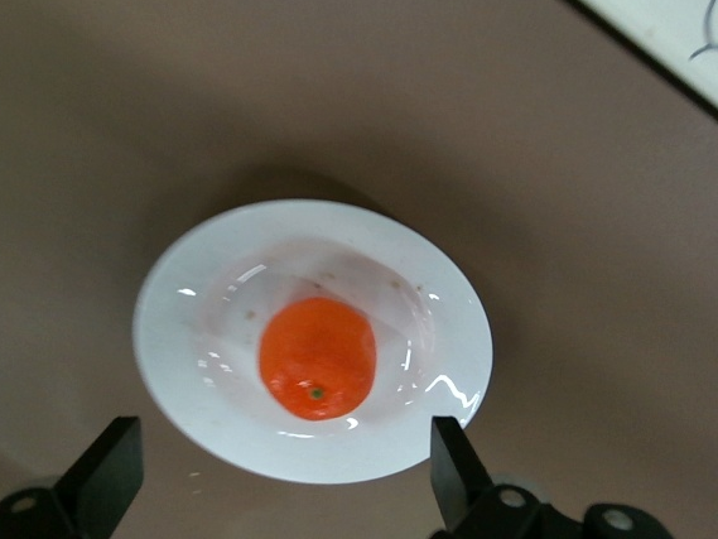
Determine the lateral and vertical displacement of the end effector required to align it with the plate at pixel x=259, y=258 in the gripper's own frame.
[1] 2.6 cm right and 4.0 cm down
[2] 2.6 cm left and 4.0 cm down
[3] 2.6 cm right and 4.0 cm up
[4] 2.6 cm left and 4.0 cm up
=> 4
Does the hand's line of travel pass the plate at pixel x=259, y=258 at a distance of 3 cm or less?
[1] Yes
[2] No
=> 2
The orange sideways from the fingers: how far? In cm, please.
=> 1.0 cm right
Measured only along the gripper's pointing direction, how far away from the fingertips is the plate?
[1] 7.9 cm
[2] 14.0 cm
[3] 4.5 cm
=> 2
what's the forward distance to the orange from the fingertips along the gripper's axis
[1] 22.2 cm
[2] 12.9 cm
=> 2
